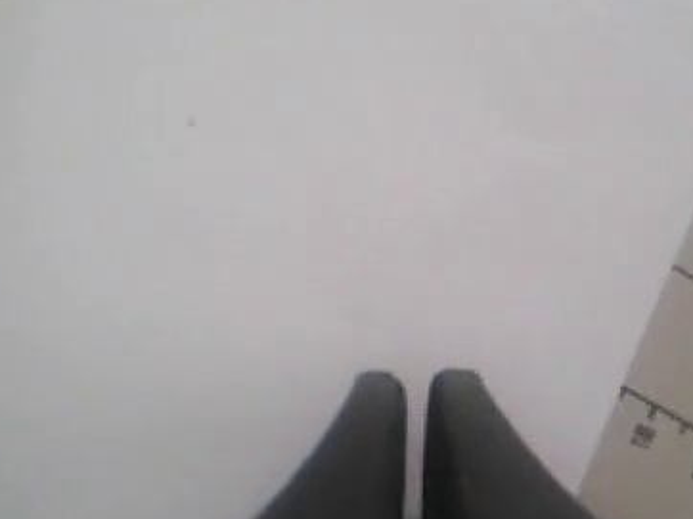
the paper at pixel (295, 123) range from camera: 15.3 centimetres
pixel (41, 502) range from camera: 13.9 centimetres
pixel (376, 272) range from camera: 14.8 centimetres
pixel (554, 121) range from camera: 15.5 centimetres
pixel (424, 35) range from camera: 15.8 centimetres
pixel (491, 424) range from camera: 10.6 centimetres
